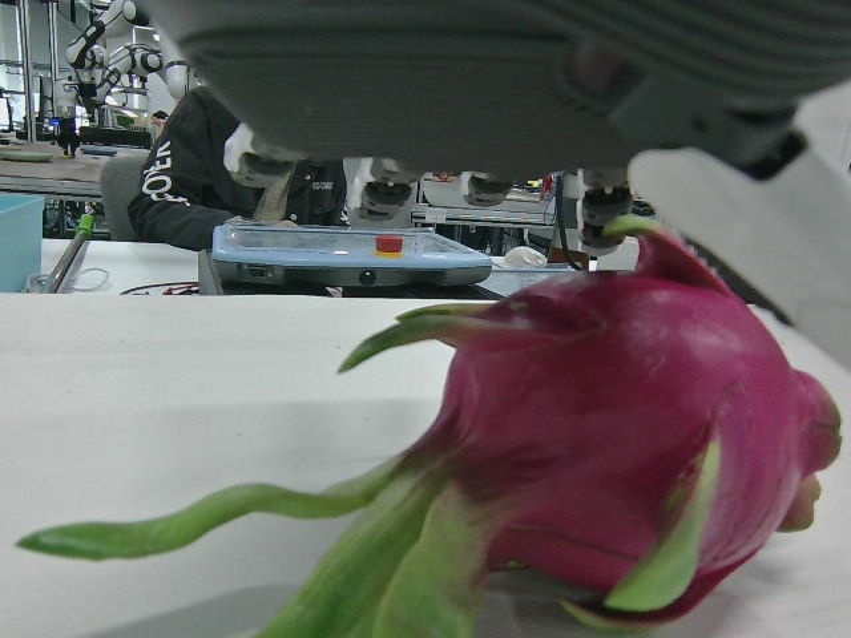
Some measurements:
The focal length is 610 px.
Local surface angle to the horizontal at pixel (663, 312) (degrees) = 29 deg
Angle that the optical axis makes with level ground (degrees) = 16 deg
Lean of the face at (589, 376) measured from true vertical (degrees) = 28 deg
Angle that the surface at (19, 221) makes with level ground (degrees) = 88 deg
